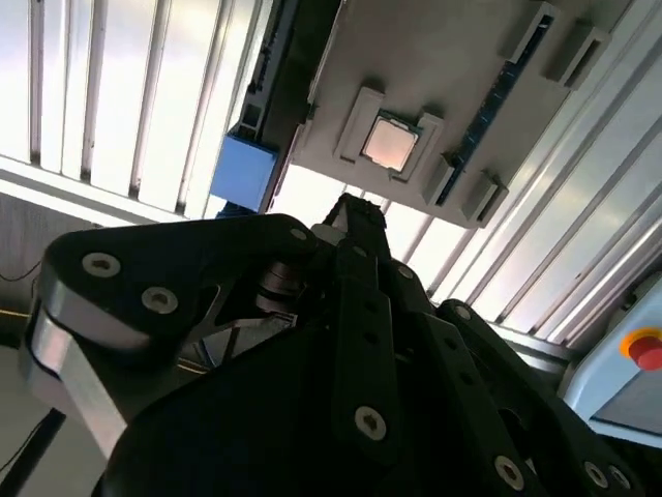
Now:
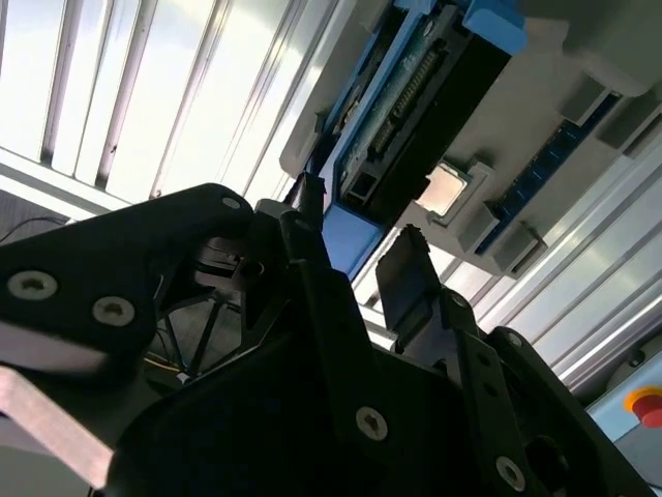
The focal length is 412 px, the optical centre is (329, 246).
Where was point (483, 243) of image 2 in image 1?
[443, 194]
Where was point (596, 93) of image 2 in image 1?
[525, 28]
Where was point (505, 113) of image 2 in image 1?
[444, 62]
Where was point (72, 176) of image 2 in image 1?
[60, 173]
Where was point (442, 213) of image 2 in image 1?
[399, 169]
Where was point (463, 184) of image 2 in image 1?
[415, 137]
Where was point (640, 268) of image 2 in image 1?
[618, 207]
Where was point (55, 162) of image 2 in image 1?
[43, 161]
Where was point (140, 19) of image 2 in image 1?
[96, 19]
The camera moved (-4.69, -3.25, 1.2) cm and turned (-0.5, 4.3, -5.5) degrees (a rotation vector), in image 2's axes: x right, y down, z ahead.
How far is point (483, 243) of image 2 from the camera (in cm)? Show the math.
Same point in image 1: (443, 194)
Lens distortion: small
Without the rotation = (443, 194) rotated by (0.5, -4.3, 5.5) degrees = (415, 201)
Parallax in x = 415 - 483 = -68 px
Pixels from centre = 415 - 329 = 86 px
Depth = (focal length · move right - pixels from centre · move ahead) / parallax = (412 · (-4.69) - 86 · 1.2) / (-68) = (-1932.28 - 103.2) / (-68) = -2035.48 / (-68) = 29.9 cm
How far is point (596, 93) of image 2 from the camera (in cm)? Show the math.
Same point in image 1: (525, 28)
Lens distortion: small
Without the rotation = (525, 28) rotated by (0.5, -4.3, 5.5) degrees = (508, 49)
Parallax in x = 508 - 596 = -88 px
Pixels from centre = 508 - 329 = 179 px
Depth = (focal length · move right - pixels from centre · move ahead) / parallax = (412 · (-4.69) - 179 · 1.2) / (-88) = (-1932.28 - 214.8) / (-88) = -2147.08 / (-88) = 24.4 cm
